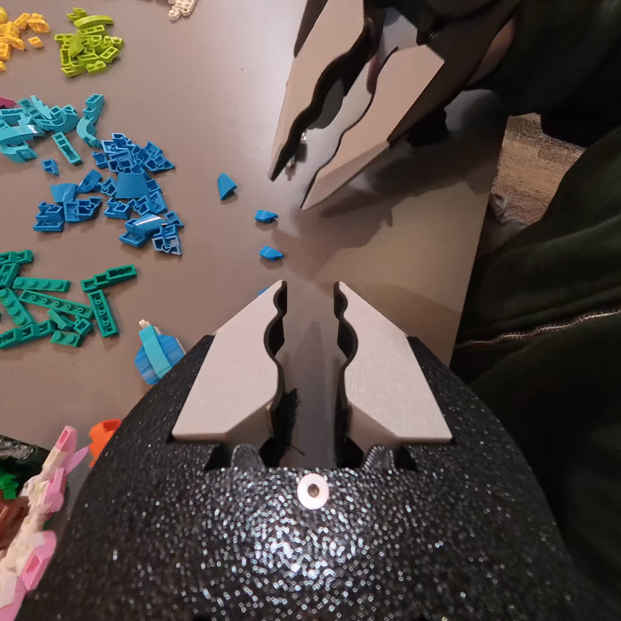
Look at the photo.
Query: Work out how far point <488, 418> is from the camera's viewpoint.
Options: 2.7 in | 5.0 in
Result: 2.7 in
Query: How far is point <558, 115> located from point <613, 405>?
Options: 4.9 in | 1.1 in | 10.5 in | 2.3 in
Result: 10.5 in
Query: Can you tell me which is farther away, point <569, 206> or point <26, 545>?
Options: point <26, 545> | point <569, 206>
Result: point <569, 206>
